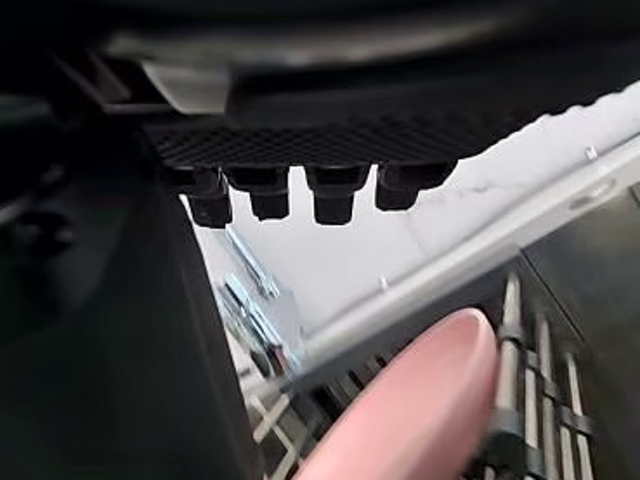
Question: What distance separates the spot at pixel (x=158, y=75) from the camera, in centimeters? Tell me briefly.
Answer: Looking through the camera, the spot at pixel (x=158, y=75) is about 5.8 centimeters away.

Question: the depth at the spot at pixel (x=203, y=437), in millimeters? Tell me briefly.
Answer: From the viewpoint of this photo, the spot at pixel (x=203, y=437) is 61 millimeters away.

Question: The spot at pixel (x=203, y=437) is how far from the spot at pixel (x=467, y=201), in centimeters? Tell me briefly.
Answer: Going straight from the spot at pixel (x=467, y=201) to the spot at pixel (x=203, y=437) covers 46.4 centimeters.

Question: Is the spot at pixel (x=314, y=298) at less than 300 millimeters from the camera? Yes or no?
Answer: No

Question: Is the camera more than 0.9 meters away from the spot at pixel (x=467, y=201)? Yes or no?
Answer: No

